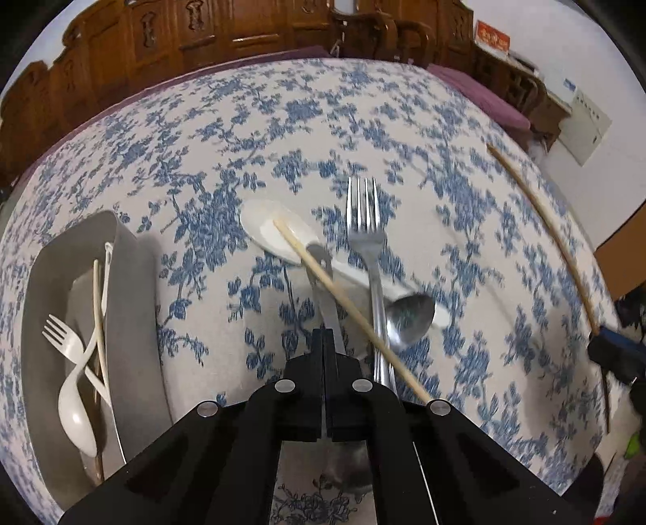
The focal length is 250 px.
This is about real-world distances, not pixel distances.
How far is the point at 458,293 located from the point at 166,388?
21.0 cm

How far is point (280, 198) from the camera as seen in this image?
191mm

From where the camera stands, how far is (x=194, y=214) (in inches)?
7.15

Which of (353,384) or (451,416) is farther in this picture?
(353,384)

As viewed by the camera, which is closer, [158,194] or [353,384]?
[353,384]

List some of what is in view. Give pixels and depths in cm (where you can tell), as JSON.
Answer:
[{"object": "metal fork", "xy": [365, 226], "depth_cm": 18.2}, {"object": "small metal spoon", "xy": [410, 319], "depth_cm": 14.2}, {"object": "pale chopstick", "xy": [347, 305], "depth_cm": 14.7}, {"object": "white plastic fork", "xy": [65, 339]}, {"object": "grey organizer tray", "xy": [133, 307], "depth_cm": 11.6}, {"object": "white plastic spoon", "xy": [279, 235], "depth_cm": 16.4}]

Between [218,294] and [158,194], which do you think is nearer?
[218,294]

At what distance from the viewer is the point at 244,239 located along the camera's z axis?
0.566ft

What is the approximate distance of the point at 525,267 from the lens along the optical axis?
6.93 inches

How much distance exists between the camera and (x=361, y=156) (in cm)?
22.1

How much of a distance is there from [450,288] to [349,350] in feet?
0.284

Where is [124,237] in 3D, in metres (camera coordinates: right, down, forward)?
(-0.123, -0.023, 0.116)

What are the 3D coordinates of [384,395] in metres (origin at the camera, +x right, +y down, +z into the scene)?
(0.021, 0.040, 0.074)

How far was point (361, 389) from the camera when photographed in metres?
0.078

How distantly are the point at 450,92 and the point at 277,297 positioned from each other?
53.4cm

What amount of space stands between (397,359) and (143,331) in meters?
0.154

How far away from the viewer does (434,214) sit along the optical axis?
0.194 m

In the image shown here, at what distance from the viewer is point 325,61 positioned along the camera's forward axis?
38.0cm
